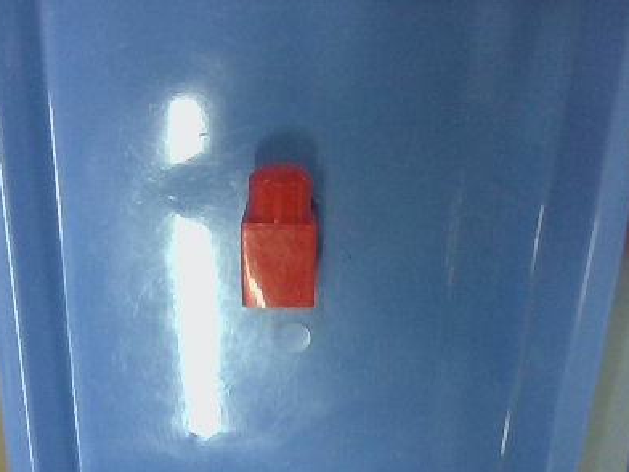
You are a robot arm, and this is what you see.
Operator: Depth check: which is nearer the camera, point column 618, row 240 or point column 158, row 464?
Robot: point column 618, row 240
Operator: Tell me the distance from the viewpoint to point column 430, row 161. (Unit: millimeters) Roughly is fine. Digits only.
Robot: 326
Operator: Camera distance of point column 443, row 40 in millimeters? Roughly is fine. Digits only.
Robot: 311
Operator: distance from camera to point column 2, row 386 in millimeters? Roughly is fine. Digits only.
Robot: 318
Operator: Please give distance of point column 443, row 40 from point column 2, row 386. (Unit: millimeters) Roughly is fine. Digits only.
Robot: 239
Operator: How far from the camera would you say point column 525, row 206 is in millimeters? Roughly is fine. Digits only.
Robot: 333
Operator: Estimate how far point column 618, row 240 lies from point column 430, row 161 in the physical scene. (Unit: millimeters) Roughly is fine. Digits only.
Robot: 81
Operator: Need depth of point column 125, row 187 from the camera. (Unit: millimeters) Roughly is fine. Digits only.
Robot: 323
